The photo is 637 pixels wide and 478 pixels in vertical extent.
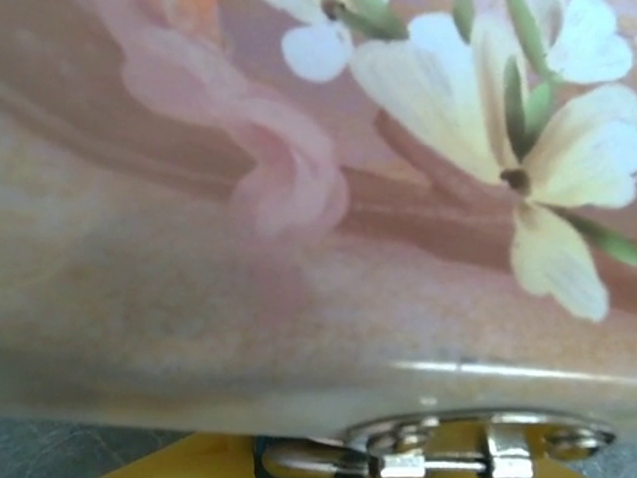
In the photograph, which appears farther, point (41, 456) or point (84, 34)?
point (41, 456)

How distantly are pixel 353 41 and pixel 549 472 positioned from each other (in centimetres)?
5.8

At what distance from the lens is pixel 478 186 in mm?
56

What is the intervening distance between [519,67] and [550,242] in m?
0.020

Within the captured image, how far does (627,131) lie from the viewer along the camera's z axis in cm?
6.0

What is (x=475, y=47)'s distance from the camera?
0.202 feet

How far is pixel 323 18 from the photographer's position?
0.060 m

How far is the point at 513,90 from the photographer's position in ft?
0.198

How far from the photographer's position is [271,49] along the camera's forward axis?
0.059 meters

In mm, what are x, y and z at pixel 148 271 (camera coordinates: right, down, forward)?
(-15, 3, 50)

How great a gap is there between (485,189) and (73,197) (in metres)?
0.039

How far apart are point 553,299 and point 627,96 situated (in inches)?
1.03

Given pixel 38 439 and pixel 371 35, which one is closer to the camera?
pixel 371 35

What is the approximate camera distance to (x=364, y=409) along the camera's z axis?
5.2 centimetres

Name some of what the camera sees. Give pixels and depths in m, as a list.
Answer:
- metal hasp [484,448]: 0.057 m

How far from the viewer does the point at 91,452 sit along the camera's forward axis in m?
0.106

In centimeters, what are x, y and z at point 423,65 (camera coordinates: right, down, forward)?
(1.1, -1.8, 6.0)
